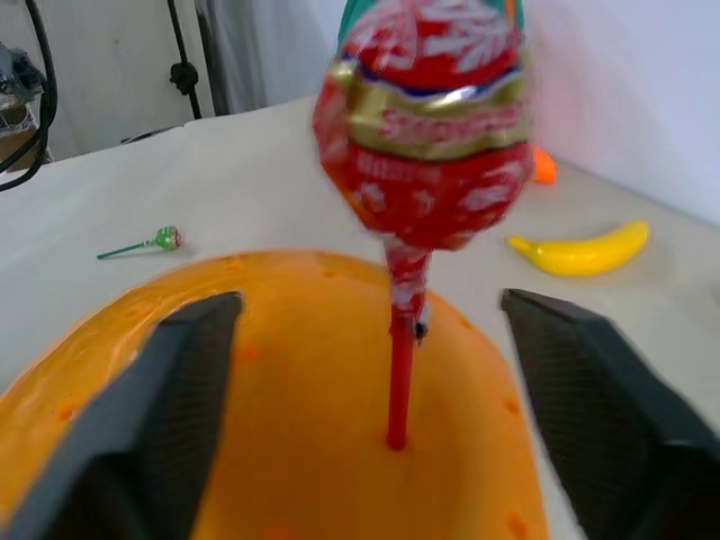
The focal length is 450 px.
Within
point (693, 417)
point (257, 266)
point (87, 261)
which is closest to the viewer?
point (693, 417)

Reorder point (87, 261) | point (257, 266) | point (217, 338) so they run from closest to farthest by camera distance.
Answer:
point (217, 338)
point (257, 266)
point (87, 261)

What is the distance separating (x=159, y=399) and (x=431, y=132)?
0.185 ft

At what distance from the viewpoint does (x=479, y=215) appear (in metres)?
0.073

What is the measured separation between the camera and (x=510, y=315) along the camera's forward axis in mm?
100

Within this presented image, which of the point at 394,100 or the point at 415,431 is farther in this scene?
the point at 415,431

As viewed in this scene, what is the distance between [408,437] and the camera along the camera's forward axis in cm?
10.9

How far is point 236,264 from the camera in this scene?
17.4 cm

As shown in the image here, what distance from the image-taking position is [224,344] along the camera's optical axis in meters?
0.092

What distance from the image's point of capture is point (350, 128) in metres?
0.072

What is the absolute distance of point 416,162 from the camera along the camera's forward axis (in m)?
0.070

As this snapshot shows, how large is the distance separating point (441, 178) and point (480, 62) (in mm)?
18

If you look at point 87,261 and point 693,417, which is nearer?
point 693,417

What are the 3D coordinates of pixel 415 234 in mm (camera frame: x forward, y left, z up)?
(77, -12, 6)

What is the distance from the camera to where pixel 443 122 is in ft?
0.220

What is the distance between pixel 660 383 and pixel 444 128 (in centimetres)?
5.0

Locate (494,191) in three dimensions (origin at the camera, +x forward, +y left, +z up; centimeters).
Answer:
(7.1, -2.3, 1.2)

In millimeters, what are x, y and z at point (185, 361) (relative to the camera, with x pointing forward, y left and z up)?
(71, 26, -15)

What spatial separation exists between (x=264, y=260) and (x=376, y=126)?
0.109m

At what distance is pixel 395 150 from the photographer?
7.0cm

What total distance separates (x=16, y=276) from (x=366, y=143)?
54.9 centimetres

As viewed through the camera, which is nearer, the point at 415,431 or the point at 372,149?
the point at 372,149
